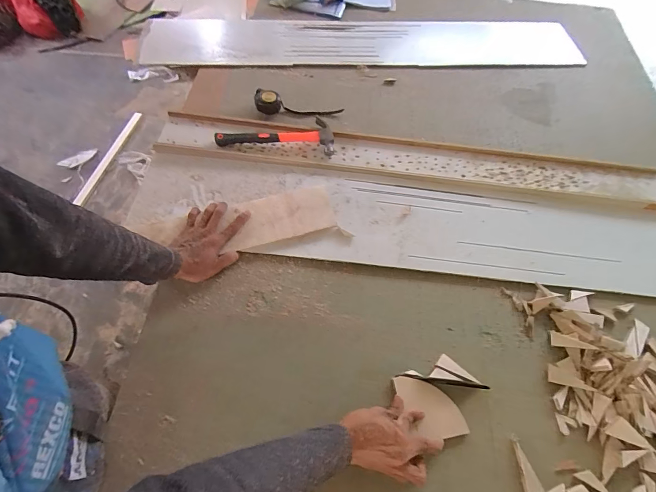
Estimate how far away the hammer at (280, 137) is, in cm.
79.6
